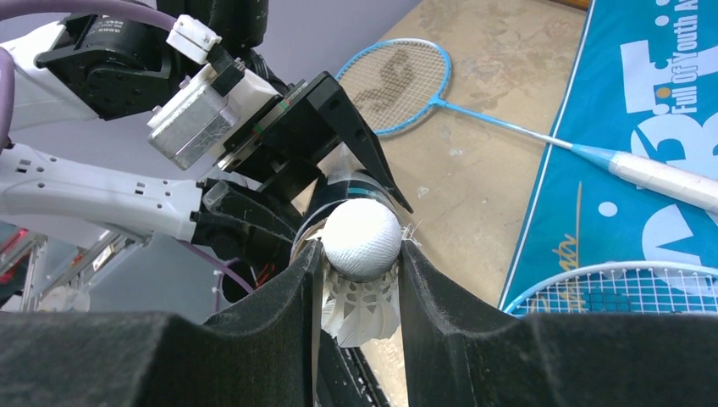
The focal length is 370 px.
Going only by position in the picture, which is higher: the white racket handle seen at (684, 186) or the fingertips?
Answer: the white racket handle seen at (684, 186)
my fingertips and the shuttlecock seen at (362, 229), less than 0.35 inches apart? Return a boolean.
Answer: false
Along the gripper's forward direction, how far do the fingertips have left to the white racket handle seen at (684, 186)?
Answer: around 5.3 inches
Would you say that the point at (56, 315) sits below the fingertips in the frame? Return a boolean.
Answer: true
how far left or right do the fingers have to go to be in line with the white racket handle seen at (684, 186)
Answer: 11.2 inches right
